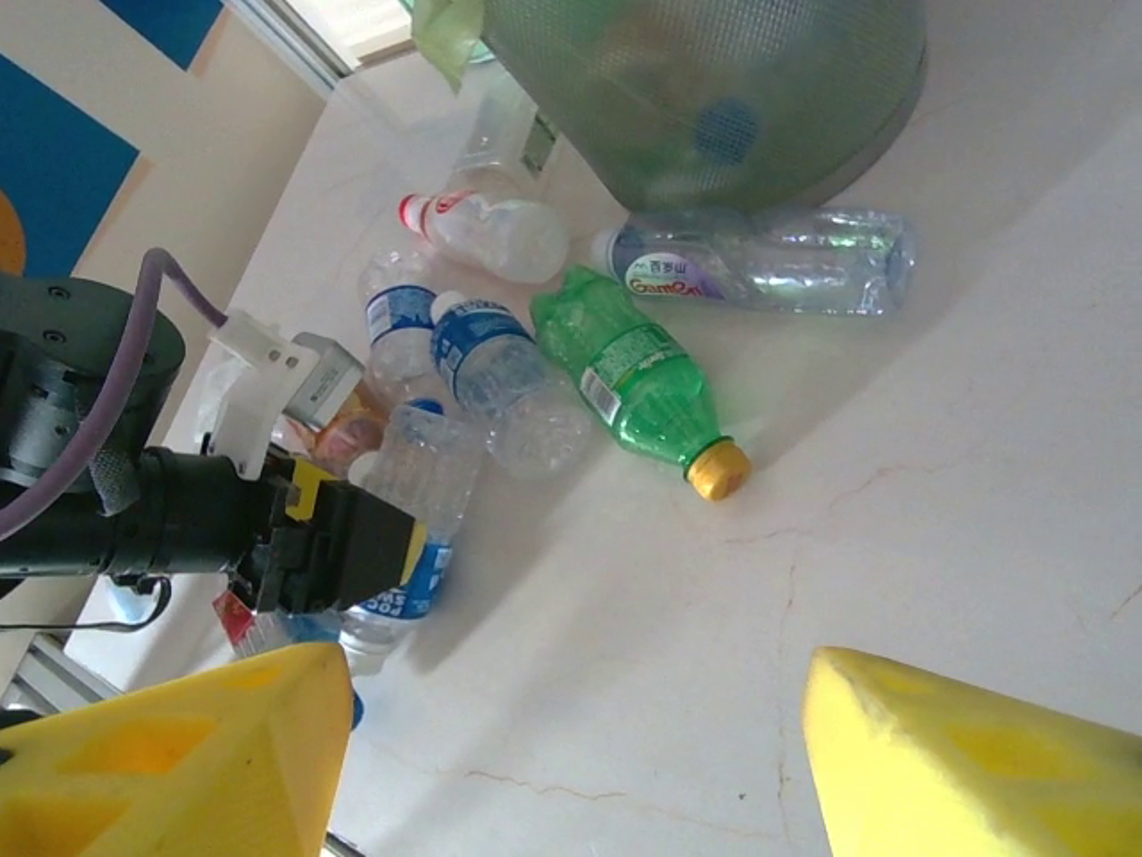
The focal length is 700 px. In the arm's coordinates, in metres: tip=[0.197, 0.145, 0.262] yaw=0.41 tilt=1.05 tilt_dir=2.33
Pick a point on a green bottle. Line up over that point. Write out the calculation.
Green bottle: at (636, 375)
Spot straight below the gripper: (883, 758)
Offset right in the picture: about -0.078 m
Offset up in the picture: about 0.178 m
Picture right, in the arm's axes = (cos(yaw), sin(yaw)) = (cos(0.41), sin(0.41)) = (0.917, 0.399)
Picture up, in the arm's axes = (-sin(yaw), cos(yaw)) = (-0.399, 0.917)
Move = offset right * picture right + offset up * picture up = -0.078 * (0.917, 0.399) + 0.178 * (-0.399, 0.917) = (-0.143, 0.132) m
New position = tip + move = (0.197, 0.145) + (-0.143, 0.132) = (0.054, 0.277) m
Distance to move = sqrt((-0.143)^2 + 0.132^2) = 0.195 m
Lined up to begin with (within 0.02 m)? 0.195 >= 0.02, so no
